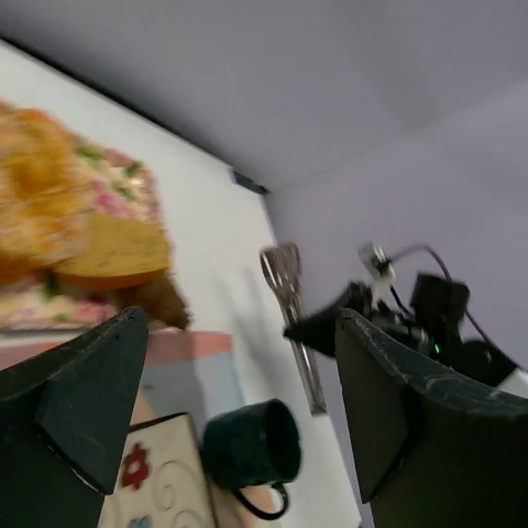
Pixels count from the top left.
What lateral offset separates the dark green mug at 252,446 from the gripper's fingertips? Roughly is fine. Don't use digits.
Right by three millimetres.
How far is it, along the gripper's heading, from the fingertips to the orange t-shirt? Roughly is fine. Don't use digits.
No orange t-shirt in view.
